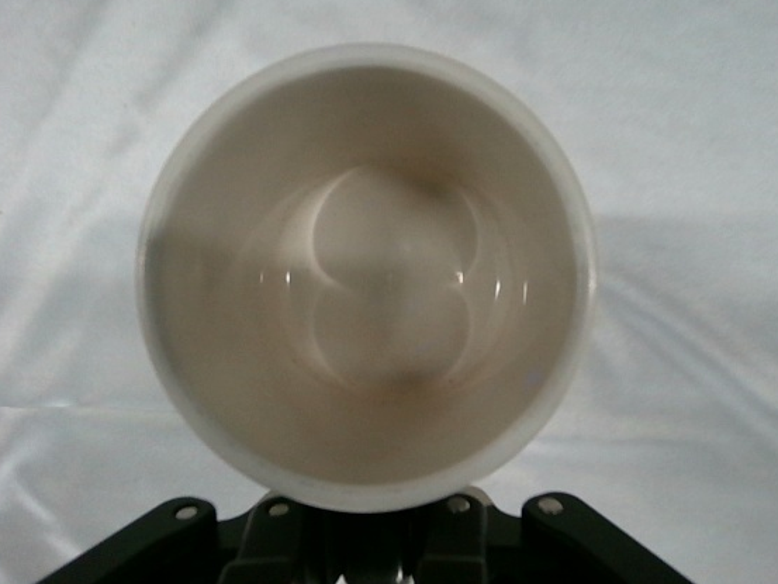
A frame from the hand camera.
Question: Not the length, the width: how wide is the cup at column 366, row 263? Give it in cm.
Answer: My estimate is 12.7 cm.

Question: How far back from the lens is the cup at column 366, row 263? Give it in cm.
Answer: I'd estimate 17.8 cm.

